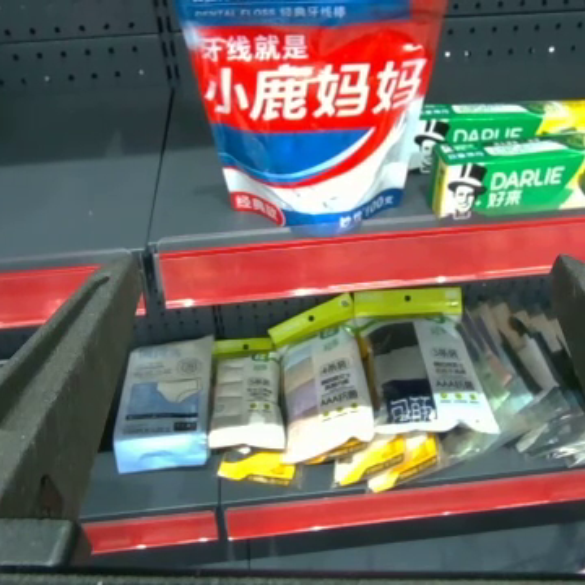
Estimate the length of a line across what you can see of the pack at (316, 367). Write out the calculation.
Real span ≈ 21.4 cm
Opposite edges: (306, 312), (331, 448)
Span in the image = √((331 − 306)² + (448 − 312)²) = 138 px
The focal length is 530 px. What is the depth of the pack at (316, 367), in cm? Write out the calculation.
Distance from the camera = focal length × real span / span in the image = 530 × 21.4 / 138 = 82.2 cm
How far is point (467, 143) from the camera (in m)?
0.384
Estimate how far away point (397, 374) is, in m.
0.793
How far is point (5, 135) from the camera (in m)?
0.501
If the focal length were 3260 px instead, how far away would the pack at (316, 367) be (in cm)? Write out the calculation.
Distance from the camera = focal length × real span / span in the image = 3260 × 21.4 / 138 = 505.5 cm
